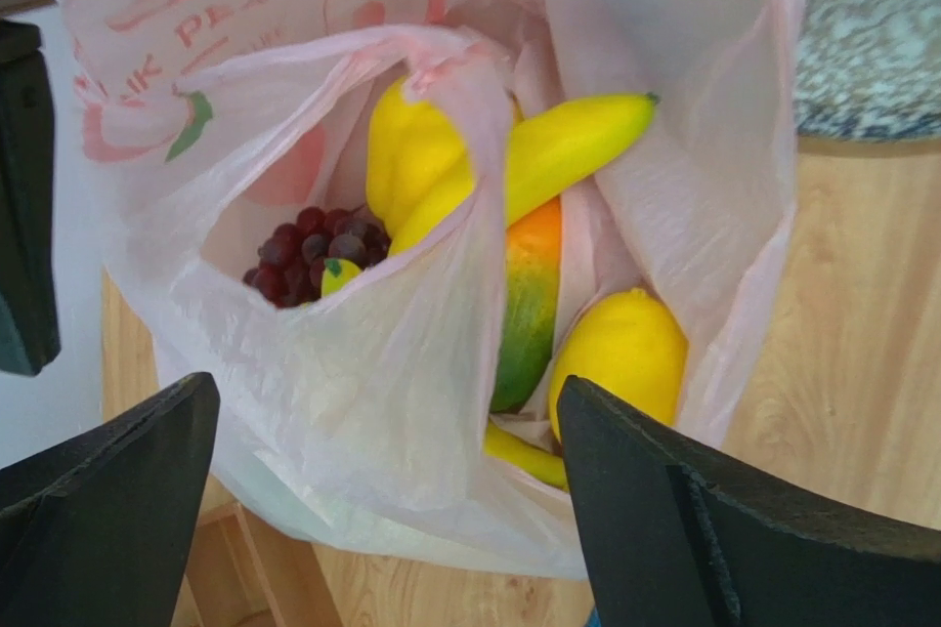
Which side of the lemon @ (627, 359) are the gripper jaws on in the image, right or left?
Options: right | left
left

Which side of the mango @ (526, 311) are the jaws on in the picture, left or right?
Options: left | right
left

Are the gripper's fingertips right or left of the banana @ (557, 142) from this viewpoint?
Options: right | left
left

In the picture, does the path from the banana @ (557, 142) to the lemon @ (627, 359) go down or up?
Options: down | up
down

